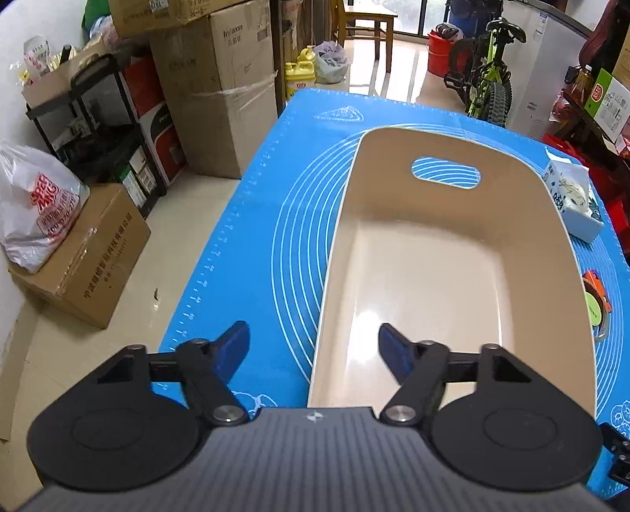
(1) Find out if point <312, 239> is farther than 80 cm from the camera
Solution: no
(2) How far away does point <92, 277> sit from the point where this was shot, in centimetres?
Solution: 64.5
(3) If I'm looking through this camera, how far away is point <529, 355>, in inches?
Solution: 8.4
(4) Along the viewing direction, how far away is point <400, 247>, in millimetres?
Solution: 322
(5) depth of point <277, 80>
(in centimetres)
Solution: 110.2
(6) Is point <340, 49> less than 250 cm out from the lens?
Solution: yes
